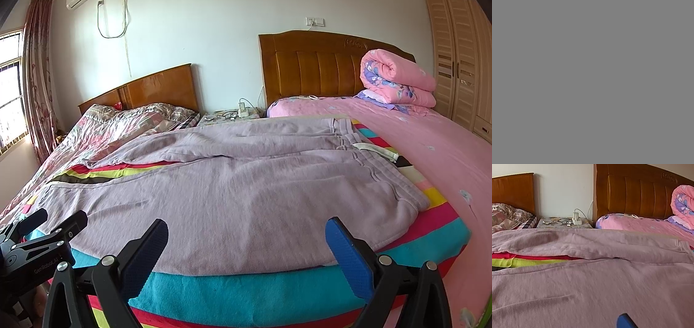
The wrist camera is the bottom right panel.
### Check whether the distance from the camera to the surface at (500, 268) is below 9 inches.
Nope

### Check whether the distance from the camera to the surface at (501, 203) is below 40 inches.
Nope

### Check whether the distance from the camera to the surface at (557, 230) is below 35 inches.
Yep

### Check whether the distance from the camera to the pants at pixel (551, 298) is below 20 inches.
Yep

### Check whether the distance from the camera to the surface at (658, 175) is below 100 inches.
Yep

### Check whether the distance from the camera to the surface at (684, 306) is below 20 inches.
Yep

